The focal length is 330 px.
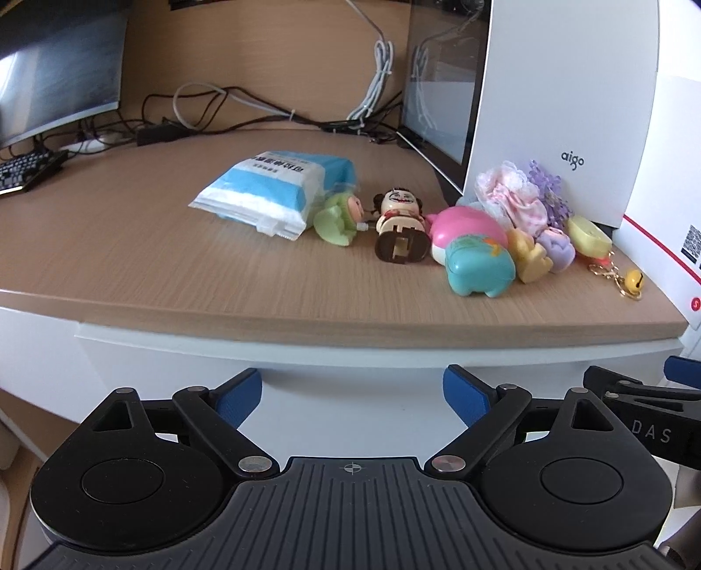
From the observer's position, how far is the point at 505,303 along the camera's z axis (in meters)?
0.179

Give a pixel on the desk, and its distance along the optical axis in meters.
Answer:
(132, 263), 0.177 meters

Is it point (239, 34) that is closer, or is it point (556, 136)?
point (556, 136)

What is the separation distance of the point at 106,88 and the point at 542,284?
2.420 feet

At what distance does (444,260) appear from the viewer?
196mm

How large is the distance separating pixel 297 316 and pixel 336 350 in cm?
2.5

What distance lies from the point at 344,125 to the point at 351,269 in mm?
512

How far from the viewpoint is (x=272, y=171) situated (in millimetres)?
222

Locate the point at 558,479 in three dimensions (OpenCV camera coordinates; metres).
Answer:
(0.042, 0.040, 0.047)

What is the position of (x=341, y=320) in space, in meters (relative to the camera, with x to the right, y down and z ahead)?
(-0.005, 0.018, 0.156)

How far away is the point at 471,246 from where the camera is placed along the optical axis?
17.9 centimetres

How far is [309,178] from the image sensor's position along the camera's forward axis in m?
0.223

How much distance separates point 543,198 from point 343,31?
519mm

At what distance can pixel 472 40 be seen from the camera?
22.6cm

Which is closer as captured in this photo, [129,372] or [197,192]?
[129,372]

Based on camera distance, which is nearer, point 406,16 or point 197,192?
point 197,192

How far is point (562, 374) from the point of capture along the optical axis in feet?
0.540

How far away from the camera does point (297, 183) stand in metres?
0.214
